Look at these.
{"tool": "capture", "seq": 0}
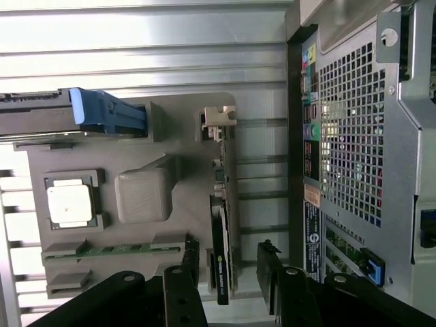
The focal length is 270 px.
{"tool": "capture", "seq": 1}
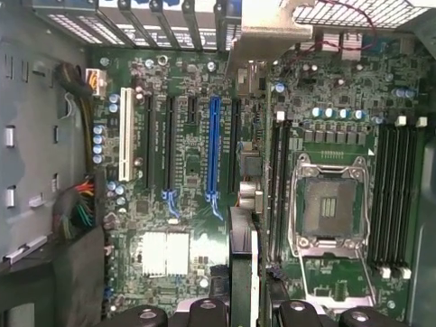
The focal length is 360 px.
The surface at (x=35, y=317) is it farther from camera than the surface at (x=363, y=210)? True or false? False.
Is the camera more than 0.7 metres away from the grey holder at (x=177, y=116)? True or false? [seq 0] False.
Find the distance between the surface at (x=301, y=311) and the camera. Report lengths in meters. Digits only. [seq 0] 0.078
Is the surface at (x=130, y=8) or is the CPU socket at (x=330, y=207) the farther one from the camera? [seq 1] CPU socket at (x=330, y=207)
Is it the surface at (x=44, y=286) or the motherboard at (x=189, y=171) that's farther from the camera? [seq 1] motherboard at (x=189, y=171)
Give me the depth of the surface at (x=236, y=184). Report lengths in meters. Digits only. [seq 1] 0.344
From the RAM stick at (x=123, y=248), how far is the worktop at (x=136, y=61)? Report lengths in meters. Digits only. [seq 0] 0.195
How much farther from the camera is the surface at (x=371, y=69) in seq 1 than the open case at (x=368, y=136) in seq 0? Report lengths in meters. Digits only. 0.168
